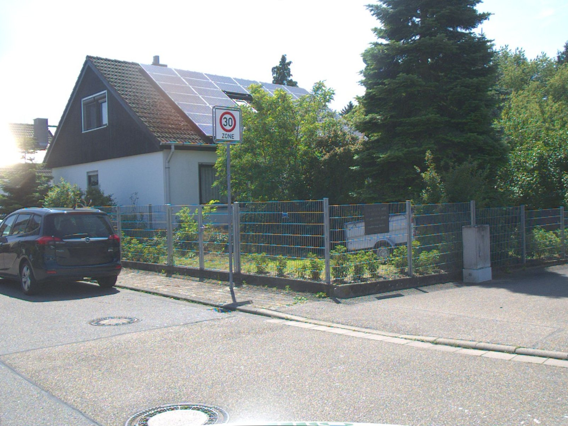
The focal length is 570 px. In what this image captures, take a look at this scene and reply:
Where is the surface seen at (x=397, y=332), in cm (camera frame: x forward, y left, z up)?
(727, -143, -144)

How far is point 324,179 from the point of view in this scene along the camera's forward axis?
1778 centimetres

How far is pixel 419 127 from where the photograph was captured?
15.6 m

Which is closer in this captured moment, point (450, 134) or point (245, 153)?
point (450, 134)

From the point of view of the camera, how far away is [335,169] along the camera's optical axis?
18.1 m

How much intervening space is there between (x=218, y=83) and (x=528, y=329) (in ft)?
66.9

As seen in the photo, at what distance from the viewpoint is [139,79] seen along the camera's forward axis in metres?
22.7

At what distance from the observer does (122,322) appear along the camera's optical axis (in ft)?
27.5

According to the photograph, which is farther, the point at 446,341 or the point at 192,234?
the point at 192,234

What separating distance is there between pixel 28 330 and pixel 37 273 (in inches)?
125

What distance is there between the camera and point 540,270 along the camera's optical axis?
1442 centimetres

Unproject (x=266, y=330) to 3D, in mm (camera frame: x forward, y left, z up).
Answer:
(7695, 243, -1503)

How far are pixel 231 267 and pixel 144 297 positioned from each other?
3082 millimetres

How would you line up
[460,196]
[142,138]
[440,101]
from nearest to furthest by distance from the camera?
[460,196] → [440,101] → [142,138]

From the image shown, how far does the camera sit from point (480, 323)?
7.54 meters

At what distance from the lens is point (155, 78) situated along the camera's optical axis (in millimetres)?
22957

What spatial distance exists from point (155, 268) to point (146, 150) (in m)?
6.87

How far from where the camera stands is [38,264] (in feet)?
35.7

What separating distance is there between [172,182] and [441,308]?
1257cm

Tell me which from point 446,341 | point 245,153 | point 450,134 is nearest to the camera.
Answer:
point 446,341

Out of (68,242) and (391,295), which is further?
(68,242)

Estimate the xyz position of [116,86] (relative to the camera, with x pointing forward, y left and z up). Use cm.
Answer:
(2128, 624, 451)

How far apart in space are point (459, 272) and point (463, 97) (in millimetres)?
5236
